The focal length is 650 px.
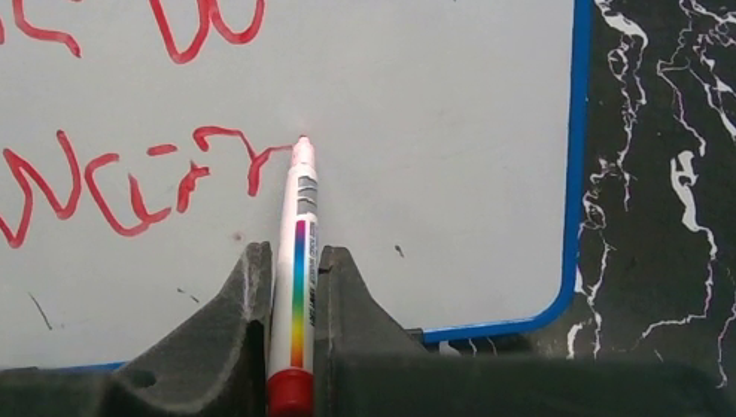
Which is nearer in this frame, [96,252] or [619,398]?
[619,398]

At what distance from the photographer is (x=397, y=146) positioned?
0.24 m

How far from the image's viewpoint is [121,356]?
0.832ft

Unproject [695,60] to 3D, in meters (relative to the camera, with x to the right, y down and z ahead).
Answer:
(0.196, -0.089, 0.393)

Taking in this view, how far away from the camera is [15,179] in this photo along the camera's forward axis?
0.22m

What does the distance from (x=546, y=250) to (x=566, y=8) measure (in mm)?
93

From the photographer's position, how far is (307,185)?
19.2 cm

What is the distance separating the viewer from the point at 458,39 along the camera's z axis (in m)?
0.23

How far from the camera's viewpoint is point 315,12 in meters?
0.22

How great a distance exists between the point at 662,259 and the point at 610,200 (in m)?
0.04

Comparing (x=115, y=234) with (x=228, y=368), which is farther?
(x=115, y=234)

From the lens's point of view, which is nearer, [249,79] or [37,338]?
[249,79]

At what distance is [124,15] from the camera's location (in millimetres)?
210

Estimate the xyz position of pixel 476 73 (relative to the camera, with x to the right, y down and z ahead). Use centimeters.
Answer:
(3.8, -4.8, 23.0)

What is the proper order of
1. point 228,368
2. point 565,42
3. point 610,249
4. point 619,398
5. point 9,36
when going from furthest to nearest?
point 610,249 → point 565,42 → point 9,36 → point 228,368 → point 619,398

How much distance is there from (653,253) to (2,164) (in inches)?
11.23

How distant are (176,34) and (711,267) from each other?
0.26 metres

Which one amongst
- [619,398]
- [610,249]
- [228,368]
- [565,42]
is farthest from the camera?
[610,249]

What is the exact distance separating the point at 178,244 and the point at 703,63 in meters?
0.33

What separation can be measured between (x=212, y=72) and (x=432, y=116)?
80mm

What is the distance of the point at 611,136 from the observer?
0.36 m

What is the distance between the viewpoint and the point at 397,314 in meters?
0.26

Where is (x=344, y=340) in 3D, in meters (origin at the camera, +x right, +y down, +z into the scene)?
(-0.003, 0.018, 0.088)
